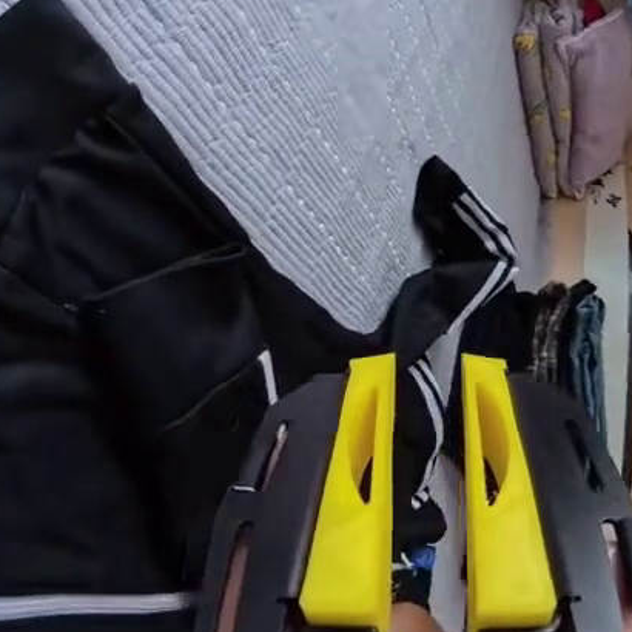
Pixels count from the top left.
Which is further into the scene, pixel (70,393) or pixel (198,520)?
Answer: Pixel (198,520).
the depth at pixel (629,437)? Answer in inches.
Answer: 45.4 in.
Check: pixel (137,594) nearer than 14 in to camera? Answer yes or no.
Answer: Yes.
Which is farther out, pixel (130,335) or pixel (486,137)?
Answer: Pixel (486,137).
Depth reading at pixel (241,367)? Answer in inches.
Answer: 12.4 in.
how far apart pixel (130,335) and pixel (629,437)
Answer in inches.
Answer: 59.5 in.
